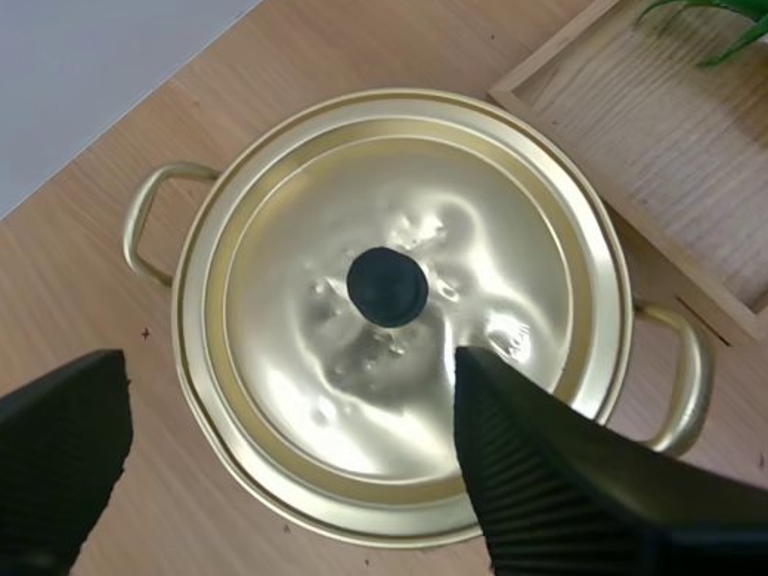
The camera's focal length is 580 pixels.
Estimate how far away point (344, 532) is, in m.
0.196
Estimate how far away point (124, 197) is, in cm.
32.9
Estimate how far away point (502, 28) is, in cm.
31.8
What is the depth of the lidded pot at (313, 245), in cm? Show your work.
Actual size: about 16.9 cm
Opposite edges: (188, 402), (614, 232)
Size in the image = sqrt((614 - 188)^2 + (402 - 232)^2) = 459 px
Distance = focal length * actual size / size in the image = 580 * 16.9 / 459 = 21.4 cm
